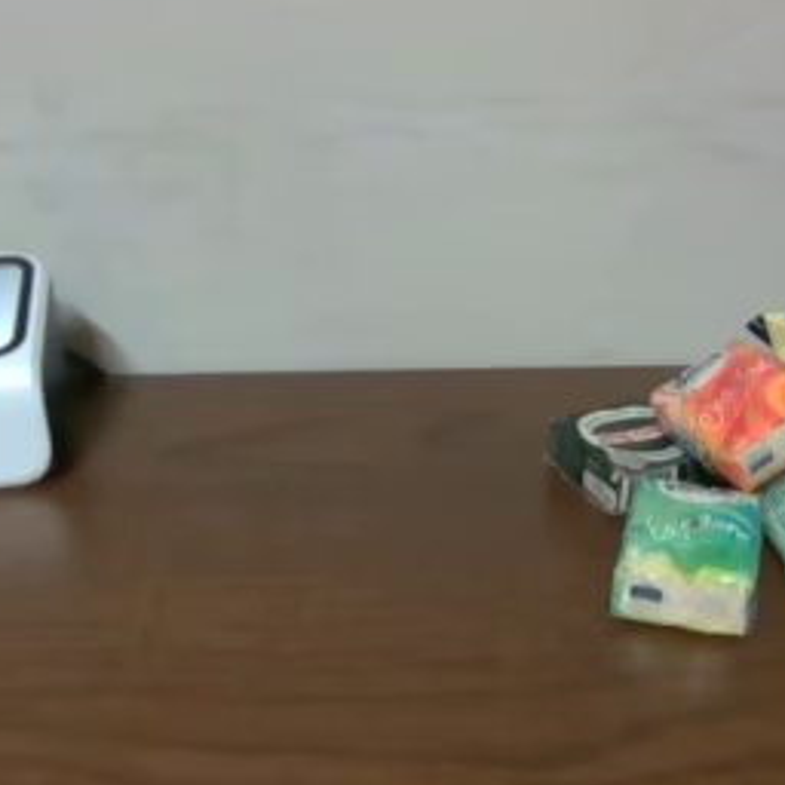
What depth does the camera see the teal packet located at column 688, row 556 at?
In camera coordinates, the teal packet located at column 688, row 556 has a depth of 15.1 inches.
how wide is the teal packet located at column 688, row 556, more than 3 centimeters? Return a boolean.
True
